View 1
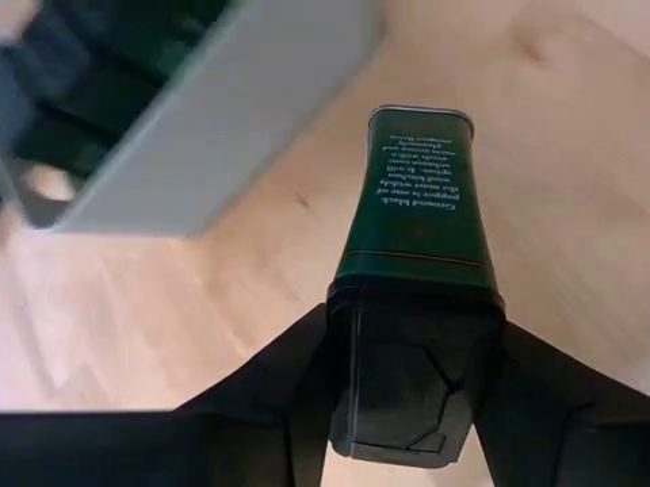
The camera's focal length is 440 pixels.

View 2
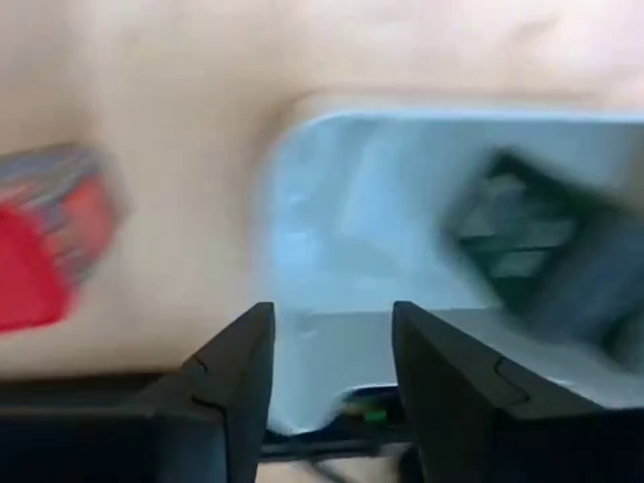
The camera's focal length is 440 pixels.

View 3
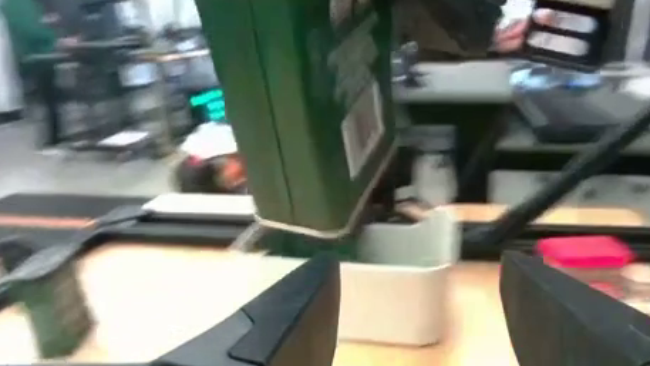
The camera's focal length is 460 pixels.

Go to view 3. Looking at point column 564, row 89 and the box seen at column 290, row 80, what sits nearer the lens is the box seen at column 290, row 80.
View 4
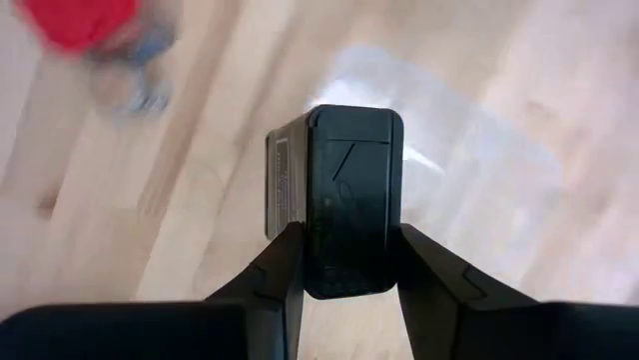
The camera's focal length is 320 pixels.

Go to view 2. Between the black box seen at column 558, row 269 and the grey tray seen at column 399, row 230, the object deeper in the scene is the grey tray.
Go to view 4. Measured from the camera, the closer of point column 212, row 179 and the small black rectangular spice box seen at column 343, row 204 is the small black rectangular spice box seen at column 343, row 204.
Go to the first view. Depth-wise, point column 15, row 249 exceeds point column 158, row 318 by 7.1 cm.
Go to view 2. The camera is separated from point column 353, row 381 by 21.9 cm.
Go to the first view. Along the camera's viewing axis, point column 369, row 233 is 8.3 cm out.
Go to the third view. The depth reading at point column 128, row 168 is 399.7 cm.
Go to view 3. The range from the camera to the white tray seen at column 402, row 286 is 36.6 cm.
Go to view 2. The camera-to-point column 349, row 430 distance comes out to 27.2 cm.
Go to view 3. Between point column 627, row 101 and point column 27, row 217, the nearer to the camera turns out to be point column 627, row 101.
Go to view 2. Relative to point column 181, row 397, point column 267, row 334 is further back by 2.8 cm.
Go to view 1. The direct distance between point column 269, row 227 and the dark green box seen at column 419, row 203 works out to 15.6 cm.
